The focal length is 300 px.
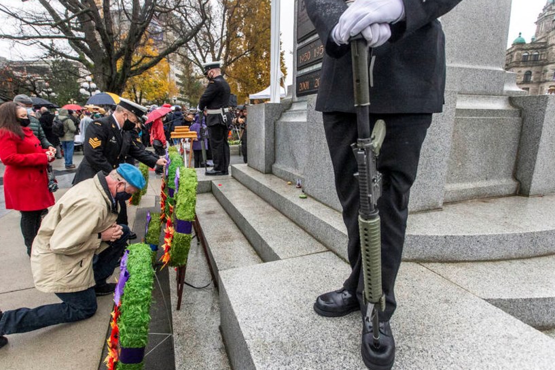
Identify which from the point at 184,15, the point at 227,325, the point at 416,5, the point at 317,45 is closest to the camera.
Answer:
the point at 416,5

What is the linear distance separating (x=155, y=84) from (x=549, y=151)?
31479mm

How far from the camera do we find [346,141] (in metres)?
1.41

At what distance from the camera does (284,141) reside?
4.53 m

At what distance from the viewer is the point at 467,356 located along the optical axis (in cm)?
136

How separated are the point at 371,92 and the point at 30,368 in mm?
2817

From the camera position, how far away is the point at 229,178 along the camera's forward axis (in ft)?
18.6

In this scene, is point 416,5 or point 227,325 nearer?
point 416,5

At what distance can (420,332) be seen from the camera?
1513 millimetres

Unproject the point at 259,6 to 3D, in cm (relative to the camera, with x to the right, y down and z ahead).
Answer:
(-144, -1363, 2282)

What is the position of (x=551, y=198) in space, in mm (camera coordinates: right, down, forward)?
(2714, 137, 3160)

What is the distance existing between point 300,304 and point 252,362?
456mm

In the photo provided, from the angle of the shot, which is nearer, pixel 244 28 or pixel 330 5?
pixel 330 5

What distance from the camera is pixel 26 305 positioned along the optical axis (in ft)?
8.90

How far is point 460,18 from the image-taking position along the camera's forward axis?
298 cm

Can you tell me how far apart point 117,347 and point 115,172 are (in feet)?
4.76

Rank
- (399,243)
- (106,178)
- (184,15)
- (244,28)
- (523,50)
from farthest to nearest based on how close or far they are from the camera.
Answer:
1. (523,50)
2. (244,28)
3. (184,15)
4. (106,178)
5. (399,243)

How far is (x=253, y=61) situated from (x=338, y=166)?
25064mm

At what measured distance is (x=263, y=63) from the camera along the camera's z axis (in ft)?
80.7

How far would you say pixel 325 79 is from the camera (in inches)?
56.9

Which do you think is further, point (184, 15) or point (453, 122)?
point (184, 15)

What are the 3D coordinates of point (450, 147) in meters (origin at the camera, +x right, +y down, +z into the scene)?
(1.61, -0.35, 2.91)

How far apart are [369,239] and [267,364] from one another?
733 millimetres
